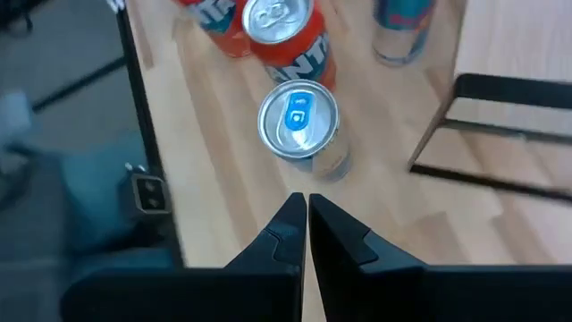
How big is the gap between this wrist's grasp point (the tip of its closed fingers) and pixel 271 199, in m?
0.208

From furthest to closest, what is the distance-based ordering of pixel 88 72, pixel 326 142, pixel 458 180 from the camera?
pixel 88 72 → pixel 458 180 → pixel 326 142

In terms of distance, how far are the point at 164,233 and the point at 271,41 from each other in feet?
0.840

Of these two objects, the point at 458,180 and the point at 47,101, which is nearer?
the point at 458,180

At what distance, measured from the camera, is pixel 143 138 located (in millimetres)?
385

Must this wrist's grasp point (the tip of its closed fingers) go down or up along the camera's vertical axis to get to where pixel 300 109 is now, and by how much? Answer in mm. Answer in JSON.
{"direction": "up", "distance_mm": 49}

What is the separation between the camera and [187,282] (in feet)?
0.111

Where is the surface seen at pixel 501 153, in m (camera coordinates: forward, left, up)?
(0.261, -0.198, 0.004)

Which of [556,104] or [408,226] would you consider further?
[408,226]

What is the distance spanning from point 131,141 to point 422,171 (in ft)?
1.207

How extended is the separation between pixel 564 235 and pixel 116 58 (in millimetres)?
1837

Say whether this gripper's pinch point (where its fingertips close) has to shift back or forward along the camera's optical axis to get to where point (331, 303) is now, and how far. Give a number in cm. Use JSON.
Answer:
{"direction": "back", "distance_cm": 3.3}

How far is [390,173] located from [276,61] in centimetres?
15.4

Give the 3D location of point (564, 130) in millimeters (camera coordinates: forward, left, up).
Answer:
(131, -128, 12)

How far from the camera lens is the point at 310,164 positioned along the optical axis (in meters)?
0.197

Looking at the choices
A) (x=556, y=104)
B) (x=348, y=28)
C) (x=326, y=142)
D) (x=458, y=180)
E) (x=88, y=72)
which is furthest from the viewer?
(x=88, y=72)

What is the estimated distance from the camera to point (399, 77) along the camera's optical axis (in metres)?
0.301

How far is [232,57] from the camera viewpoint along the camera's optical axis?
366 millimetres

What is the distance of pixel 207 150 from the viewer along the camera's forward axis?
35.0cm

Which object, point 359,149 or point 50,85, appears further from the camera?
point 50,85

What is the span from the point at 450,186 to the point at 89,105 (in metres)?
1.779

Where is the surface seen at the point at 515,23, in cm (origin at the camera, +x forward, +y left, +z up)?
(14.6, -11.8, 6.8)

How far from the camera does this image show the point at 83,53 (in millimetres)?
1642

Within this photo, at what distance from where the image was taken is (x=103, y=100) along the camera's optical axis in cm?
152.1

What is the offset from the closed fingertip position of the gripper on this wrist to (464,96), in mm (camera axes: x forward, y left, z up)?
(7, -62, 43)

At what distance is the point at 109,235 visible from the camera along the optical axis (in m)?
0.414

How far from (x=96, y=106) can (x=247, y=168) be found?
5.097 ft
